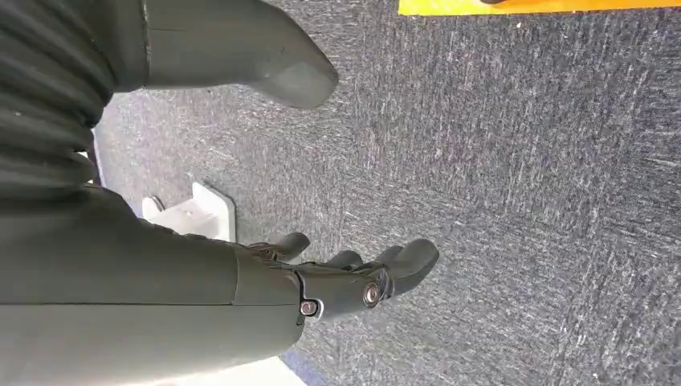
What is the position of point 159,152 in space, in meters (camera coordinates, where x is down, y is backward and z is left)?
(-0.213, -1.713, 0.900)

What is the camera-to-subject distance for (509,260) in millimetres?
606

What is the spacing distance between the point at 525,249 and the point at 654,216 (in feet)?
0.574

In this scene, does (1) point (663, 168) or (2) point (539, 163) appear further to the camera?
(2) point (539, 163)

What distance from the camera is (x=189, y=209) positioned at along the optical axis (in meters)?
1.380

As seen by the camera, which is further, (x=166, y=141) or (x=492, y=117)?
(x=166, y=141)

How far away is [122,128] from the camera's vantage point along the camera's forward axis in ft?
6.774

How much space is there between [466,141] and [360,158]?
254mm

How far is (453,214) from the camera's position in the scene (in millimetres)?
663

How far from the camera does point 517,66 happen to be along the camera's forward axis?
0.530 metres

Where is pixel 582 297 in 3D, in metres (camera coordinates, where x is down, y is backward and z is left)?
(0.160, -0.538, -0.378)

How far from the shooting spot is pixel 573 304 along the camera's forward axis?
0.548 m

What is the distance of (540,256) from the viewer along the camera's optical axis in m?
0.567

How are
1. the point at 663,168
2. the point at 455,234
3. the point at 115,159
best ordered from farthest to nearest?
the point at 115,159
the point at 455,234
the point at 663,168

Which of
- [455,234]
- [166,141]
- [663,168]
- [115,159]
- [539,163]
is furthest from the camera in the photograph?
[115,159]

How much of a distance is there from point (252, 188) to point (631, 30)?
100.5 cm

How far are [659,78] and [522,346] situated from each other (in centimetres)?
46.6

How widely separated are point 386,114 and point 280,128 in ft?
1.238

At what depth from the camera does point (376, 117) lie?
2.434ft

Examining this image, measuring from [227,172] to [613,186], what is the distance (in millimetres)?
1115

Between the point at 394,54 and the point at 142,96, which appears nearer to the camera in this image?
the point at 394,54

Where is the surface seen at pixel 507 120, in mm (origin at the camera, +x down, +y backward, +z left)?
(-121, -558, -268)

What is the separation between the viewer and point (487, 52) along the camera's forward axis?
556 millimetres
